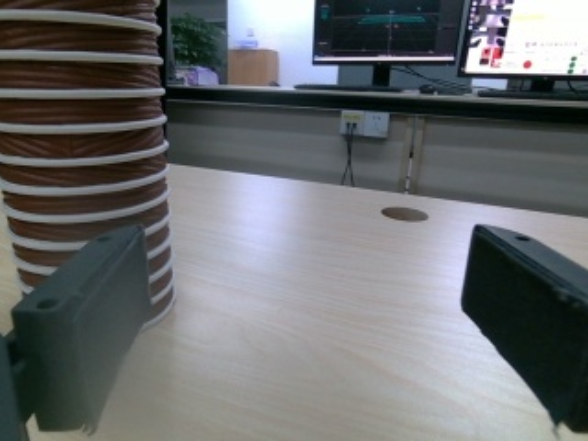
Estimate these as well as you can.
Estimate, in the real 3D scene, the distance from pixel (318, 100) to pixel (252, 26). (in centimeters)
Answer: About 349.1cm, straight-line.
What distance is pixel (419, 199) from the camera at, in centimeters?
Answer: The depth is 49.9cm.
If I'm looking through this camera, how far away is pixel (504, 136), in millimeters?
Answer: Its depth is about 1286mm.
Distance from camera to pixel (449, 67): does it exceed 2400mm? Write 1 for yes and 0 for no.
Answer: 0
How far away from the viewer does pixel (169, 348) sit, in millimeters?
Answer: It's 207mm away.
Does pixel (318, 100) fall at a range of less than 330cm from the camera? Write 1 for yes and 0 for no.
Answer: 1
